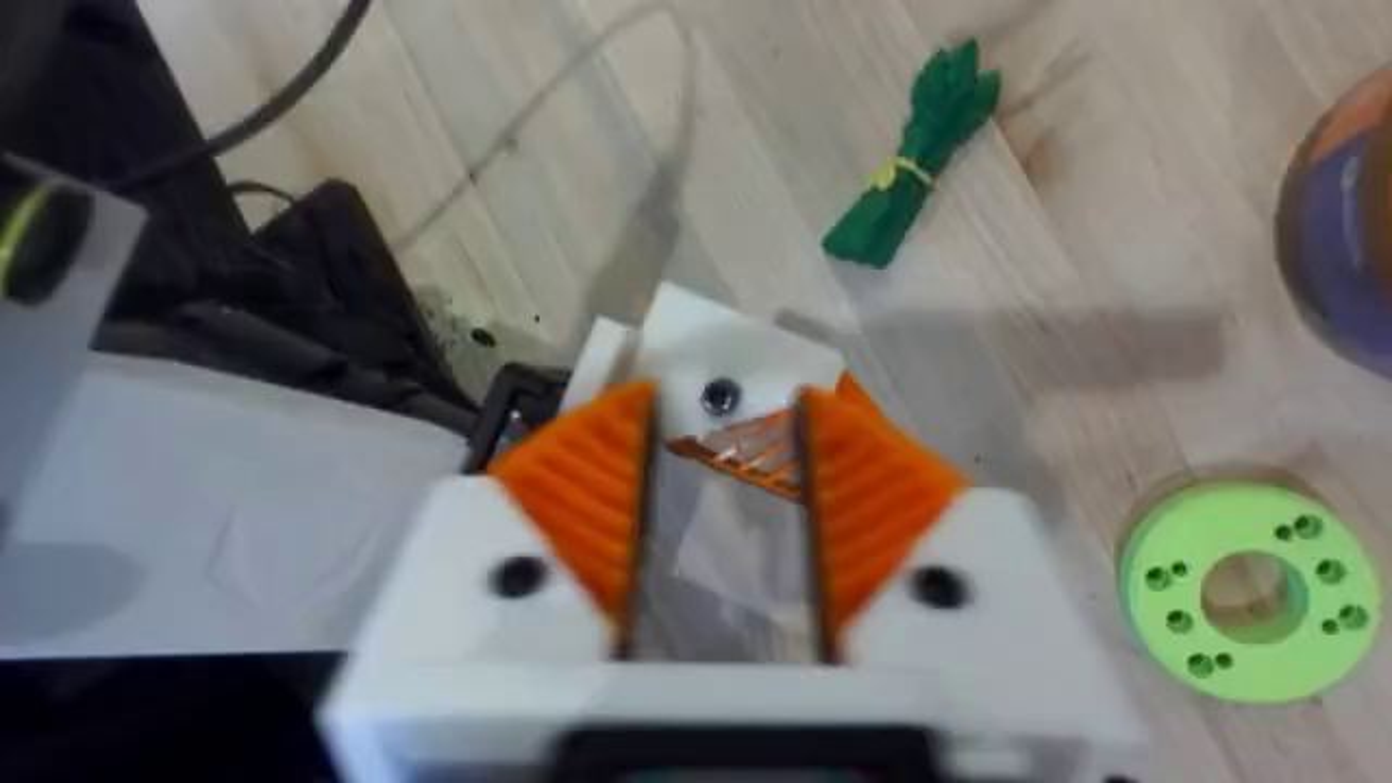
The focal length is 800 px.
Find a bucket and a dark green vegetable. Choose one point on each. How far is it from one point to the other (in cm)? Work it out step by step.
Bucket: pixel (1360, 218), depth ≈ 24.9 cm
Dark green vegetable: pixel (910, 153), depth ≈ 33.5 cm
Difference across the image ≈ 12.8 cm
Depth difference = 33.5 − 24.9 = 8.6 cm
Straight-line distance = √(difference across the image² + depth difference²) = √(12.8² + 8.6²) = 15.4 cm
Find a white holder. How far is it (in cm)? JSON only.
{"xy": [707, 349], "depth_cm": 20.8}
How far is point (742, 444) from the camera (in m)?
0.206
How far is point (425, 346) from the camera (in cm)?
40.9
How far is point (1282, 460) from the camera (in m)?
0.326
